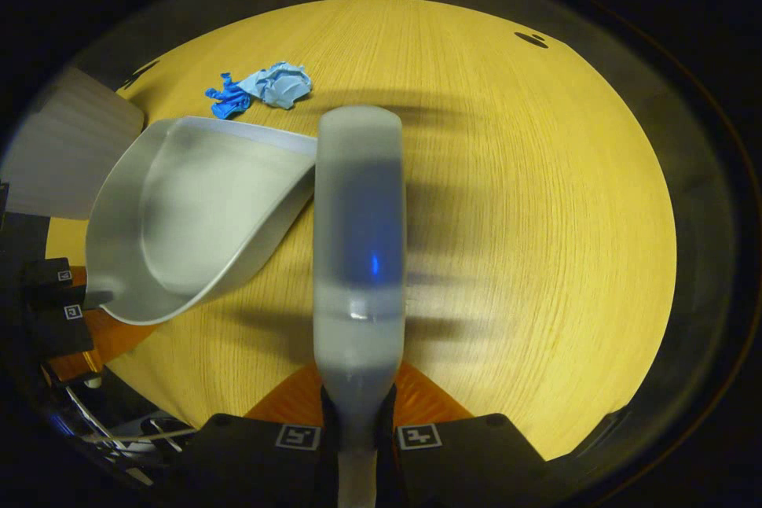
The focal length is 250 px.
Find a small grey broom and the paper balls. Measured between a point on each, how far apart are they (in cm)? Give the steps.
Small grey broom: pixel (359, 248), depth ≈ 8.1 cm
Paper balls: pixel (265, 90), depth ≈ 13.7 cm
Gap in the image plane ≈ 15.6 cm
Depth gap = 13.7 − 8.1 = 5.6 cm
Distance = √(gap in the image plane² + depth gap²) = √(15.6² + 5.6²) = 16.6 cm
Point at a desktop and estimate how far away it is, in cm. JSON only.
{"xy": [540, 208], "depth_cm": 12.8}
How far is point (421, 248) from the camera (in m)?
0.141
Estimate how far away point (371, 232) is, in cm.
8.1
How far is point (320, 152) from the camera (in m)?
0.084
